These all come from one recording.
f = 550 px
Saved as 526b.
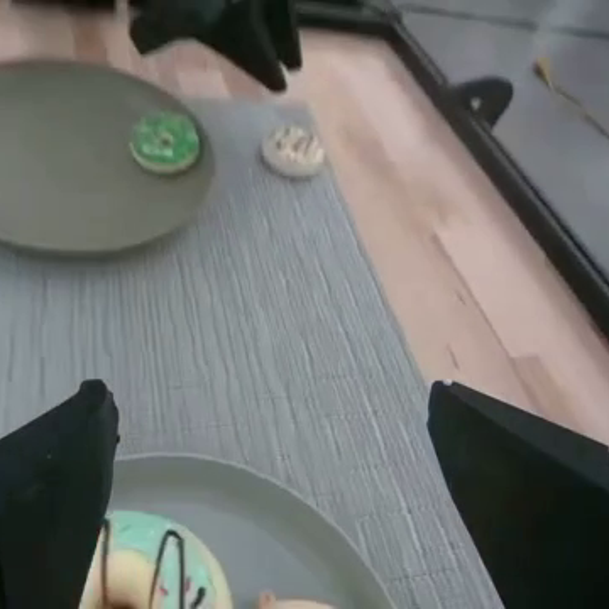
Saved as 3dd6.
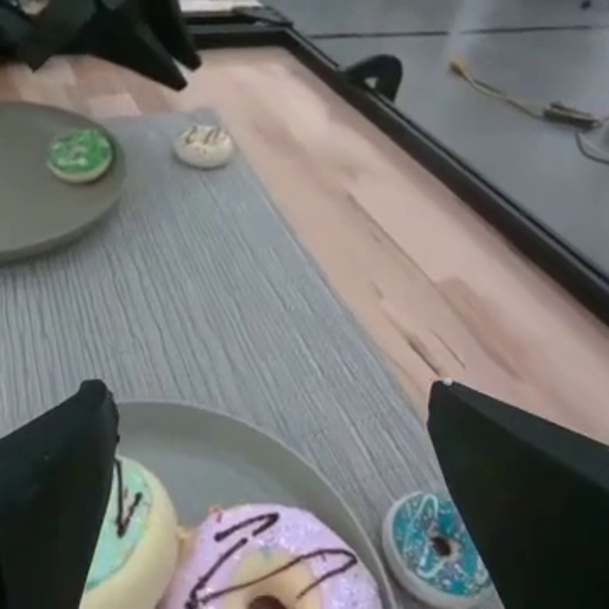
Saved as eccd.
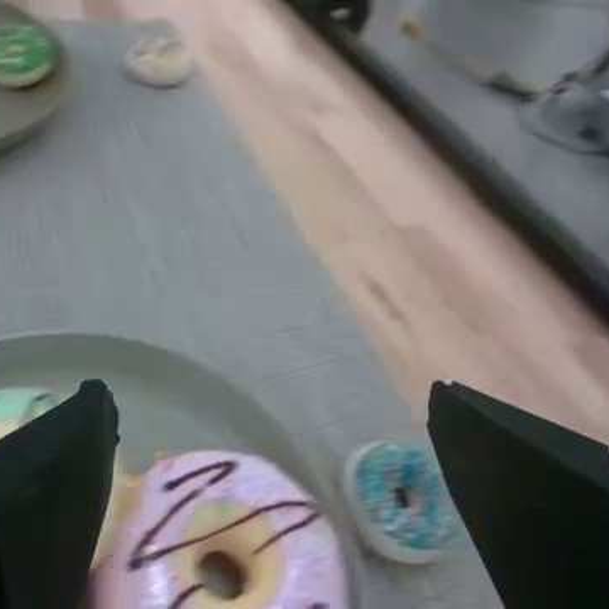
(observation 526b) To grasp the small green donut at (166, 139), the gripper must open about 4.9 cm.
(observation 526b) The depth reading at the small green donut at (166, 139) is 38.7 cm.
